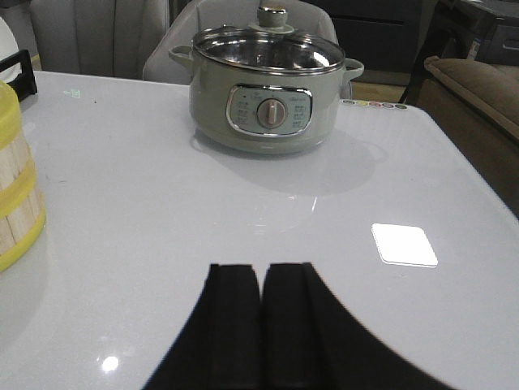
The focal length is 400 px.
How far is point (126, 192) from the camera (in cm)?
51.1
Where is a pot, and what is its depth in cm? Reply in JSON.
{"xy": [268, 81], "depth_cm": 53.5}
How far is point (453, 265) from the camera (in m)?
0.451
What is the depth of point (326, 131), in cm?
62.1
